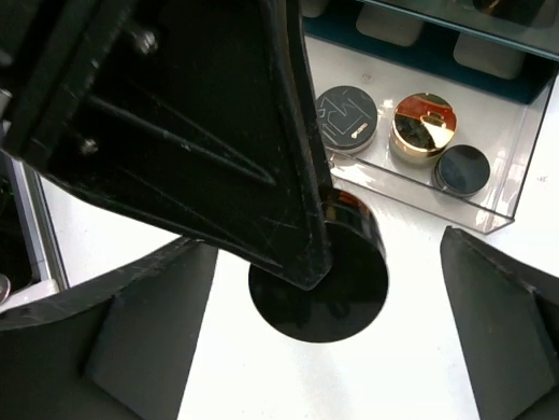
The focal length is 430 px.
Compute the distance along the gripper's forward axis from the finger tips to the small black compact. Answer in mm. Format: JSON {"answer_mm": 164}
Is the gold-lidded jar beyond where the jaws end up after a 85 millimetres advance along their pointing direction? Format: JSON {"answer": true}
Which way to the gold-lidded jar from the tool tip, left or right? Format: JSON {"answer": "right"}
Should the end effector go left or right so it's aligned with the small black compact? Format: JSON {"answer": "right"}
